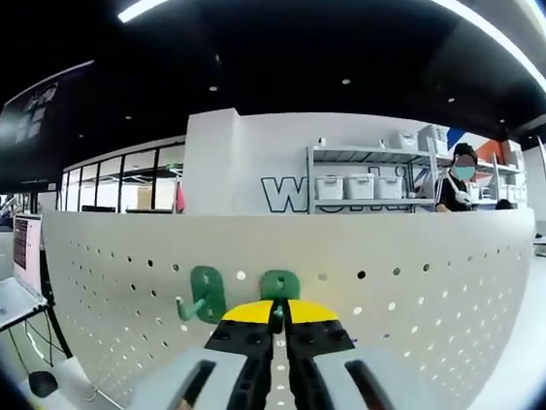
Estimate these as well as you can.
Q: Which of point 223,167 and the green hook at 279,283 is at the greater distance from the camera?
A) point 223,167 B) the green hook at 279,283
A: A)
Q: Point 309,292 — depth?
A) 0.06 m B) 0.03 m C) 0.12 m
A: C)
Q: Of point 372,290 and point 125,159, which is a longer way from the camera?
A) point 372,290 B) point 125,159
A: B)
